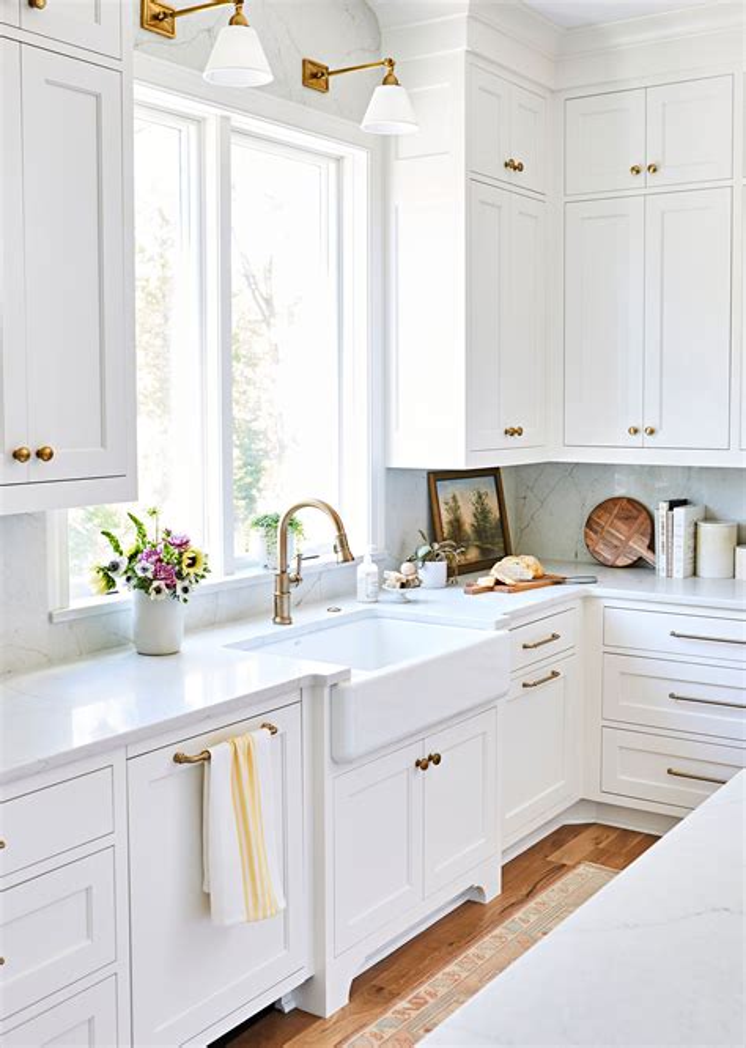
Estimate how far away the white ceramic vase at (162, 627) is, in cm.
279.5
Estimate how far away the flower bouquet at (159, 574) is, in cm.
277.9
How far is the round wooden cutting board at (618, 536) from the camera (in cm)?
435.2
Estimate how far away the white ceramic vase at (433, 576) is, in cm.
382.4
